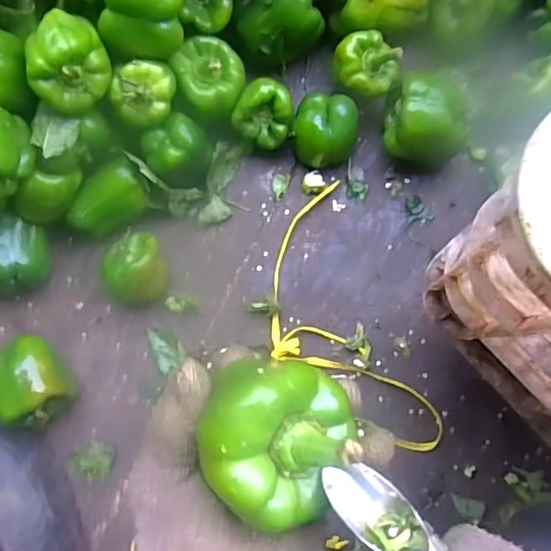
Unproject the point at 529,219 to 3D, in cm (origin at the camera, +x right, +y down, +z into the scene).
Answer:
(8.2, -1.8, 17.7)

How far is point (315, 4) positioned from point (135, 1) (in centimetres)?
19.9

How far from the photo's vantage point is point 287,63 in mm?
615

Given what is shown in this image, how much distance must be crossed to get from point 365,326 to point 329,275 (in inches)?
2.62

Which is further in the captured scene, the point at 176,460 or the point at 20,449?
the point at 20,449

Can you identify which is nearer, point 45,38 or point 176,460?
point 176,460

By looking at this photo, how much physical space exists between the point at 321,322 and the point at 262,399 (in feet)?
1.192

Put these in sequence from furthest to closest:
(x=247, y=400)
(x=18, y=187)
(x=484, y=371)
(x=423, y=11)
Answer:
(x=423, y=11) → (x=18, y=187) → (x=484, y=371) → (x=247, y=400)

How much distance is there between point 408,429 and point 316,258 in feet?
0.663

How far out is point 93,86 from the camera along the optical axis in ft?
1.645

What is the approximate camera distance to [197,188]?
2.008 feet

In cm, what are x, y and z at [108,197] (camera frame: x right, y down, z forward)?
(-17.5, -8.2, 57.8)

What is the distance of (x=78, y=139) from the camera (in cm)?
53.2

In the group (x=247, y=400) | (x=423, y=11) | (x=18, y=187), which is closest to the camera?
(x=247, y=400)

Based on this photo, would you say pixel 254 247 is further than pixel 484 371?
Yes

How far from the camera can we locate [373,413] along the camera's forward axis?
57.0cm

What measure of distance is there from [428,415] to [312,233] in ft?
0.741

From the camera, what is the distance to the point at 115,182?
0.573 meters

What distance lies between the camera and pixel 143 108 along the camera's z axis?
531 mm

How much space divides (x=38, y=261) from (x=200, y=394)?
42.5 cm

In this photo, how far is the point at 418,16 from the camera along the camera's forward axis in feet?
1.924

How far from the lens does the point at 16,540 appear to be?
51.0 centimetres

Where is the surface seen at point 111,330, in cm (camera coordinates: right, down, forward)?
(-18.3, 6.1, 61.4)
